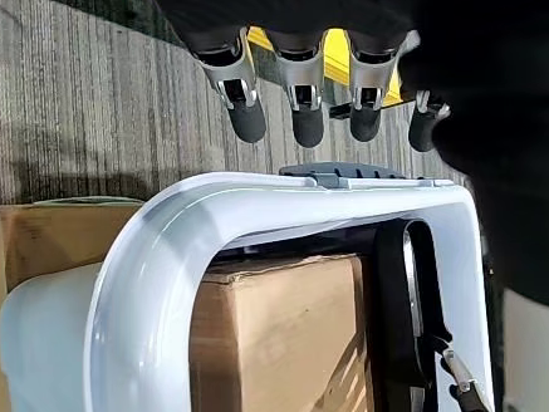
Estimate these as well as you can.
The nearer to the camera, of the spot at x=101, y=84 and the spot at x=121, y=276, is the spot at x=121, y=276.
Of the spot at x=219, y=363 and the spot at x=385, y=256, the one farther from the camera is the spot at x=385, y=256.
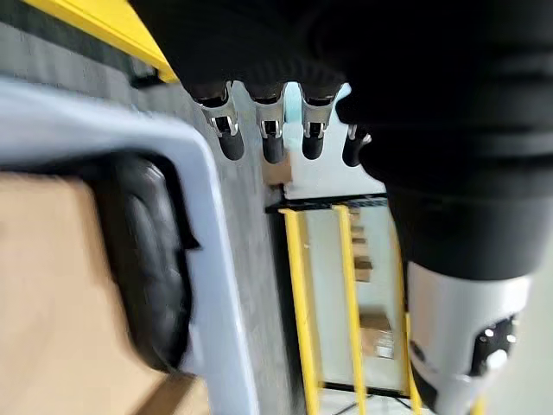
The nearer to the camera, of the spot at x=103, y=349 and the spot at x=497, y=309, is the spot at x=497, y=309.
Of the spot at x=229, y=101 and the spot at x=421, y=238, the one farther from the camera is the spot at x=229, y=101.
